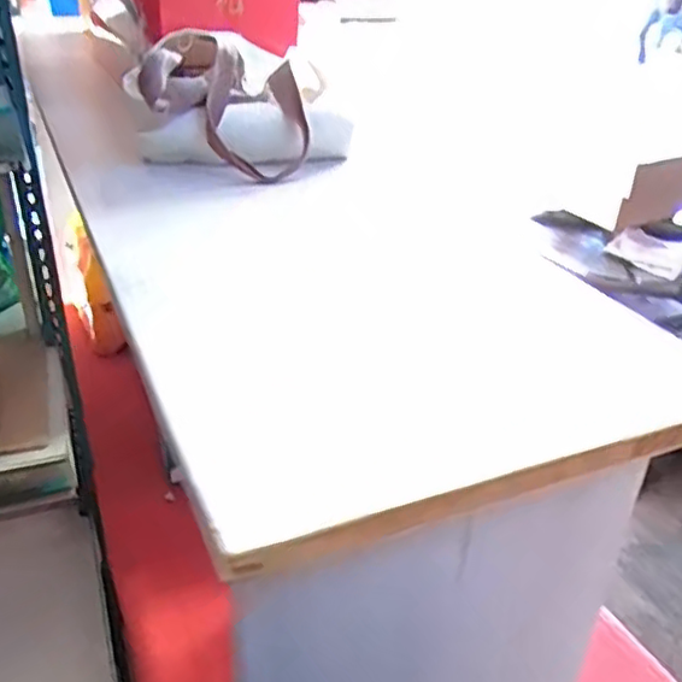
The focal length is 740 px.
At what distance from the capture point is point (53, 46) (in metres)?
1.013

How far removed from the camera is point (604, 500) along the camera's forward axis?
1.413 feet

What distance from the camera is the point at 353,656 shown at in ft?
1.321

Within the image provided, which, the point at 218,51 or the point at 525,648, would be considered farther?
the point at 218,51

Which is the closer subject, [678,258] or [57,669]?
[57,669]

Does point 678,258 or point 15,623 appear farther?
point 678,258

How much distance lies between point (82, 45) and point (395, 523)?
1.005m

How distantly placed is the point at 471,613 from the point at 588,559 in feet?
0.270

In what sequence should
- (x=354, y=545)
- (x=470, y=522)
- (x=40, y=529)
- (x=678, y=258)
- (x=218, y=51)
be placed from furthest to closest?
(x=678, y=258)
(x=40, y=529)
(x=218, y=51)
(x=470, y=522)
(x=354, y=545)

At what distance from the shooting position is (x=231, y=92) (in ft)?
2.043

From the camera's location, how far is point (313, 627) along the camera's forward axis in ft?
1.249

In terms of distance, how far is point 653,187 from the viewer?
169.1 cm

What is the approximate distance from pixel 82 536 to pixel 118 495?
0.356 m

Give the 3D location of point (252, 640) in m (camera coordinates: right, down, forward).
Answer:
(-0.044, 0.148, 0.365)

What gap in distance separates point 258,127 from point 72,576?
105.5 cm

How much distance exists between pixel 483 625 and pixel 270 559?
214 mm

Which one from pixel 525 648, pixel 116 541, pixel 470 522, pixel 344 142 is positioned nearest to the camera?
pixel 470 522

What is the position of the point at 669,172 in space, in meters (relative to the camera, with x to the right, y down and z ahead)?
(0.743, -0.380, 1.664)

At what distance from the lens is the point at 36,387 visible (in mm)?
922

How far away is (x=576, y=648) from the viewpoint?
0.488 m

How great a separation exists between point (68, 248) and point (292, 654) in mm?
1183

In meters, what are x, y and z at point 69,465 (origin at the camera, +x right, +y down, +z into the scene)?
(-0.278, 0.128, 0.754)

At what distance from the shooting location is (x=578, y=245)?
189.1cm
